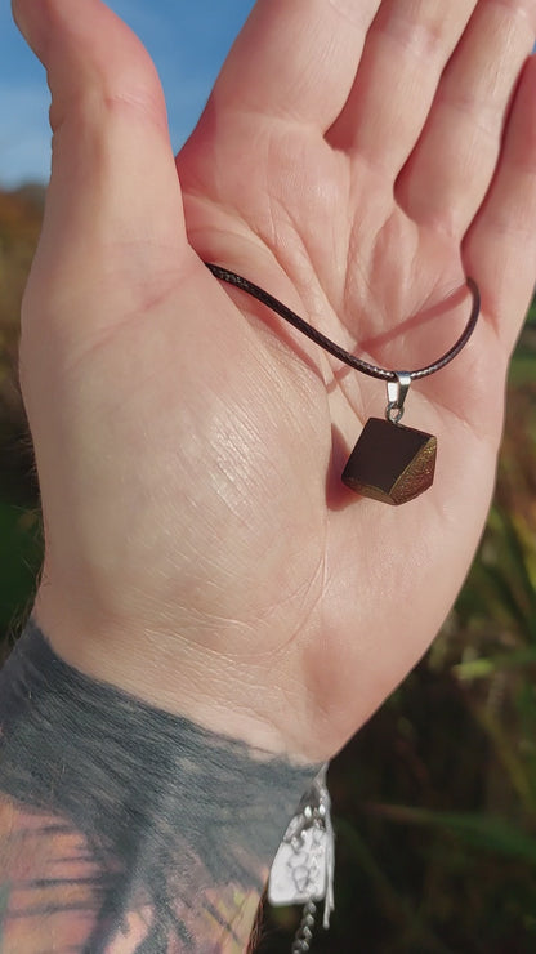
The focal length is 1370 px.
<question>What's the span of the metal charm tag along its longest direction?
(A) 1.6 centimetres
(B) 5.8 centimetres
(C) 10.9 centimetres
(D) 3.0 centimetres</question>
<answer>(D) 3.0 centimetres</answer>
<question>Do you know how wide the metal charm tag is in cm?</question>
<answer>1.2 centimetres</answer>
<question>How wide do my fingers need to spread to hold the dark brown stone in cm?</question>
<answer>1.9 centimetres</answer>
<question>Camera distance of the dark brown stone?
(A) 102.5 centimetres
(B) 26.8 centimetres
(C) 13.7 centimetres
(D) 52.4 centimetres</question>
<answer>(B) 26.8 centimetres</answer>
